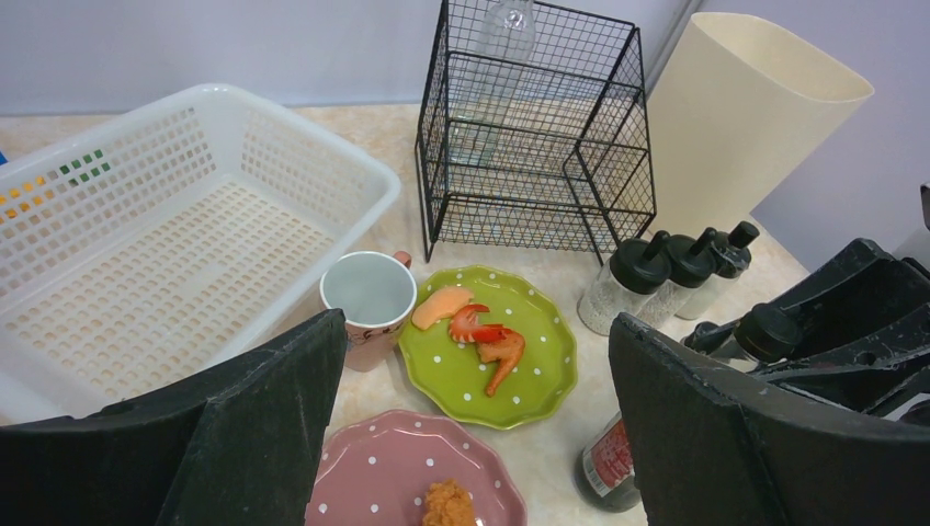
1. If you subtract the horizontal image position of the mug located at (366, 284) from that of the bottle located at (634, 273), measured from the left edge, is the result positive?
Yes
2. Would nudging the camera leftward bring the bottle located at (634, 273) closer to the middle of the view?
No
